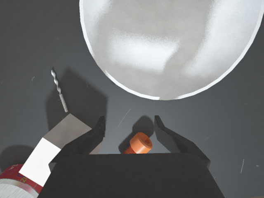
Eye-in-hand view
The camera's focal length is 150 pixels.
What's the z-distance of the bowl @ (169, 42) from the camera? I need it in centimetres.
Its depth is about 15.4 cm.

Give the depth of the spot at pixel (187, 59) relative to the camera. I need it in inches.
I'd estimate 6.1 in.

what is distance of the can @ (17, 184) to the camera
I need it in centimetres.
The can @ (17, 184) sits about 19.3 cm away.

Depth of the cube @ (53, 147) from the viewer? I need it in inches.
Maybe 5.6 in.

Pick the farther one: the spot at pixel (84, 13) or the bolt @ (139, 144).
The bolt @ (139, 144) is more distant.

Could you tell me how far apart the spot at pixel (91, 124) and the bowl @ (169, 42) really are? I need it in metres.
About 0.136 m.

